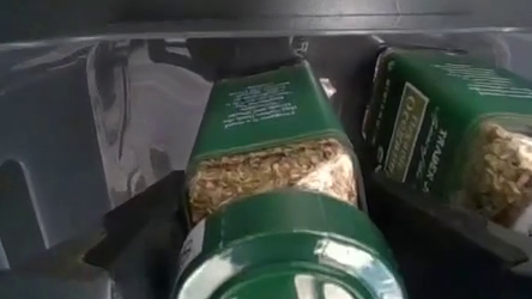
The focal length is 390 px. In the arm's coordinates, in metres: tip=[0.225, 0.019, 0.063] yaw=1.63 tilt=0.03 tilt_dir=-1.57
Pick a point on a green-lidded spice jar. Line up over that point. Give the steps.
Green-lidded spice jar: at (482, 138)
Going straight down, the gripper lands at: (283, 187)
Error right in the picture ≈ 0.044 m
Error up in the picture ≈ 0.020 m
Picture right, in the arm's axes = (cos(yaw), sin(yaw)) = (cos(1.63), sin(1.63)) = (-0.059, 0.998)
Picture up, in the arm's axes = (-sin(yaw), cos(yaw)) = (-0.998, -0.059)
Move = error right × picture right + error up × picture up = 0.044 × (-0.059, 0.998) + 0.020 × (-0.998, -0.059) = (-0.023, 0.043) m
New position = tip + move = (0.225, 0.019) + (-0.023, 0.043) = (0.202, 0.062) m
Distance to move = √((-0.023)² + 0.043²) = 0.049 m
Lined up before the move (within 0.02 m)? 0.049 ≥ 0.02, so no
